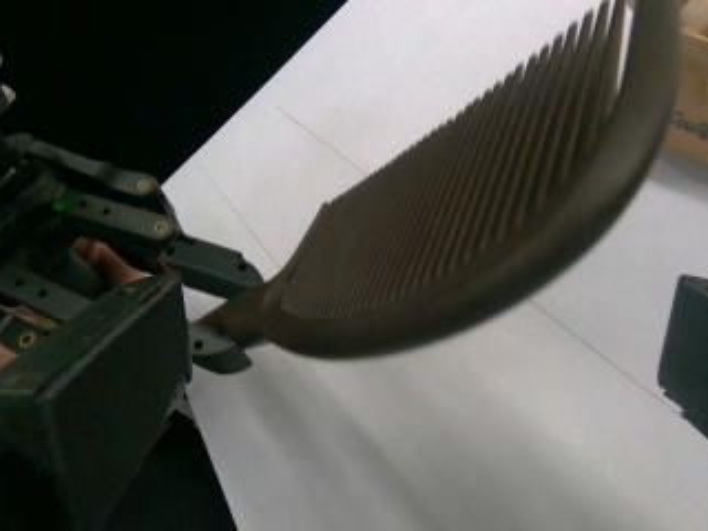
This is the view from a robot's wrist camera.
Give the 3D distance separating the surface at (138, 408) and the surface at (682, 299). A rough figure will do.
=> About 9 centimeters
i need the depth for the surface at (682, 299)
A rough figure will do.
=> About 8 centimeters
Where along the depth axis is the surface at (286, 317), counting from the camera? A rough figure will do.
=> About 11 centimeters
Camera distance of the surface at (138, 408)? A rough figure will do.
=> About 7 centimeters
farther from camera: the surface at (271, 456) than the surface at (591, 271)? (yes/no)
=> Yes
